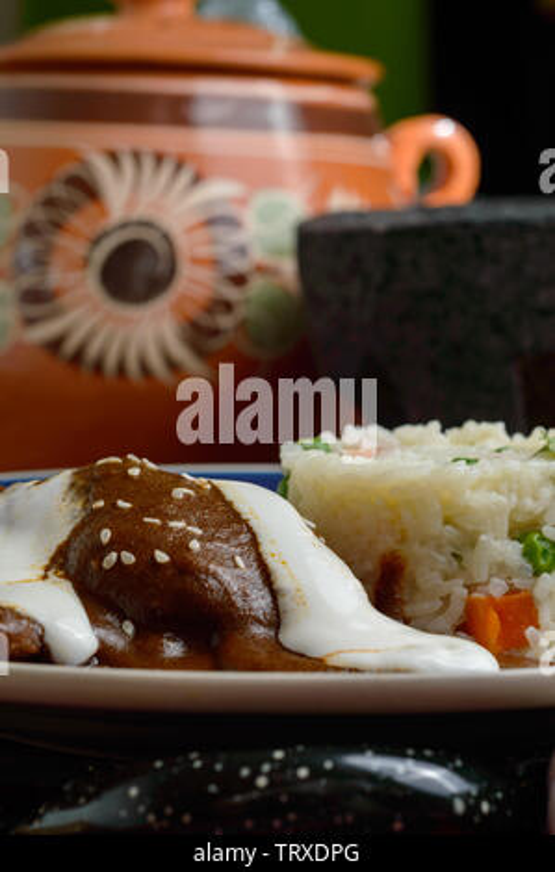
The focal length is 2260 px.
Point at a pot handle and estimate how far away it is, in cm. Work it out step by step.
Location: (444, 156)
Edges: (398, 123), (472, 197)
Size in pixels = sqrt((472 - 398)^2 + (197 - 123)^2) = 105 px
Physical size ≈ 3.4 cm
Distance from the camera = focal length * physical size / size in pixels = 2260 * 3.4 / 105 = 73.2 cm
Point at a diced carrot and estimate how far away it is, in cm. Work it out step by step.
Location: (502, 620)
Edges: (464, 626), (537, 615)
Size in pixels = sqrt((537 - 464)^2 + (626 - 615)^2) = 74 px
Physical size ≈ 1.5 cm
Distance from the camera = focal length * physical size / size in pixels = 2260 * 1.5 / 74 = 45.8 cm
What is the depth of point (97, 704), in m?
0.379
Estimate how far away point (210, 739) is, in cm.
38.3
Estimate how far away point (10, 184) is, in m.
0.645
